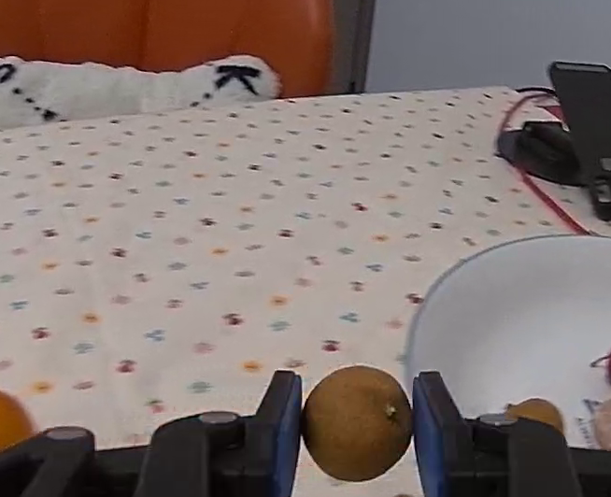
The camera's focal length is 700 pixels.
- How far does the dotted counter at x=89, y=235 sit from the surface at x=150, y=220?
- Roughly 1.5 in.
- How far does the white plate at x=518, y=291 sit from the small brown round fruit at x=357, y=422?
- Roughly 7.2 in.
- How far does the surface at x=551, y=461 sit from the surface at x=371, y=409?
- Roughly 2.1 in.
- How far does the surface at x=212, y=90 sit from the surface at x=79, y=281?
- Roughly 16.2 in.
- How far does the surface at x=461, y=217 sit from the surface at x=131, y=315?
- Roughly 8.0 in.
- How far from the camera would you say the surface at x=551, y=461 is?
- It's about 3.6 in away.
